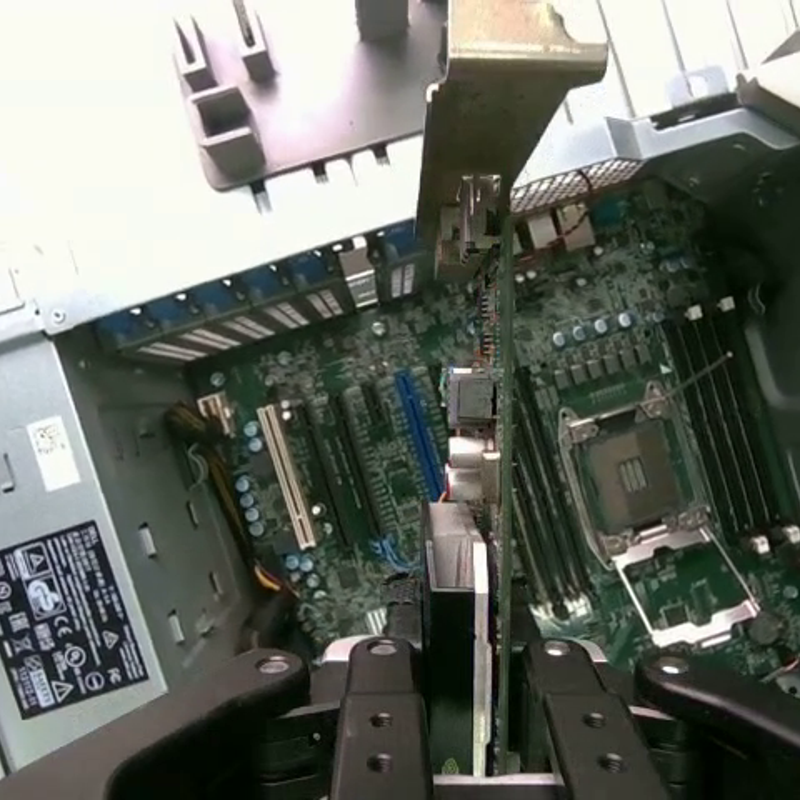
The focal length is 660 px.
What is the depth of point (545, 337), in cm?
39.5
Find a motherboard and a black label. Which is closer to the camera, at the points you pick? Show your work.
Motherboard: pixel (650, 500), depth ≈ 39.6 cm
Black label: pixel (47, 590), depth ≈ 24.5 cm
Comparison: 24.5 < 39.6
Closer to the camera: black label
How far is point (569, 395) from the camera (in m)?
0.396
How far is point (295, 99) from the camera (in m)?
0.406
